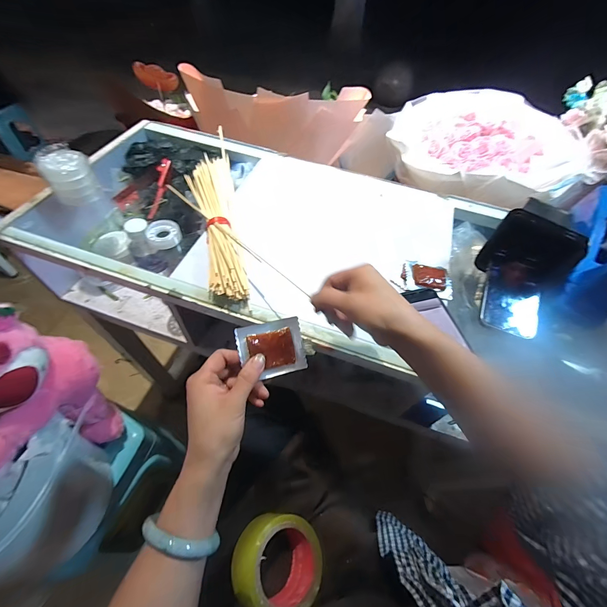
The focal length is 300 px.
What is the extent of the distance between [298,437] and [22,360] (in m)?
0.402

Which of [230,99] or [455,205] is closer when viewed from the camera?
[455,205]

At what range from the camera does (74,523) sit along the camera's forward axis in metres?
0.469

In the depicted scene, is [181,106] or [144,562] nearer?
[144,562]

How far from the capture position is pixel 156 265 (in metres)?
0.620

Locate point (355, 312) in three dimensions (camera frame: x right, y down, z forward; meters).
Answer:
(0.049, 0.008, 0.284)

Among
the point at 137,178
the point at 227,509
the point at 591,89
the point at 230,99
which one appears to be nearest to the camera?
the point at 227,509

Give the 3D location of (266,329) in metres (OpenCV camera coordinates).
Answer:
(-0.041, 0.029, 0.336)

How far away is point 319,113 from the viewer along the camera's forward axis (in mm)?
779

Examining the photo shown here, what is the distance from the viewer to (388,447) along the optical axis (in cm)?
96.0

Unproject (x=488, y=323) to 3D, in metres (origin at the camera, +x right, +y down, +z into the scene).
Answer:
(0.257, 0.027, 0.418)

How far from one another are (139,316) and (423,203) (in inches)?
23.31

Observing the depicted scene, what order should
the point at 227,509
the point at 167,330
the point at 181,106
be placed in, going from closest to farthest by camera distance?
1. the point at 227,509
2. the point at 167,330
3. the point at 181,106

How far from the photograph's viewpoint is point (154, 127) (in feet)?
2.218

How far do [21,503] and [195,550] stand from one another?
0.269 metres

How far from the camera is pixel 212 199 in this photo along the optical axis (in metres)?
0.499

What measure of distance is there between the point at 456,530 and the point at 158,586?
3.242ft

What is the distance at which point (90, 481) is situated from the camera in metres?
0.491

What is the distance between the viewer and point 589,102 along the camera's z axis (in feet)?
3.362

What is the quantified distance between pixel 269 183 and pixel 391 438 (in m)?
0.842

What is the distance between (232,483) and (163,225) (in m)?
0.400

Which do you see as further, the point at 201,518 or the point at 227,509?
the point at 227,509

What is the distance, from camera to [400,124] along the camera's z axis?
0.824 meters
